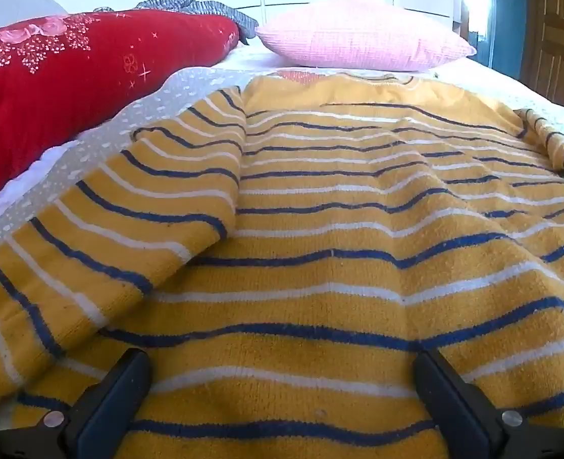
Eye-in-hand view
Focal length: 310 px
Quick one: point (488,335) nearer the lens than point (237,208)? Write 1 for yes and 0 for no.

1

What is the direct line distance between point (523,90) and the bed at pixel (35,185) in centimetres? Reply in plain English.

Point (523,90) and the bed at pixel (35,185) are 98.8 cm apart.

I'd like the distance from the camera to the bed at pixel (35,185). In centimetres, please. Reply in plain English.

The bed at pixel (35,185) lies at roughly 25.0 cm from the camera.

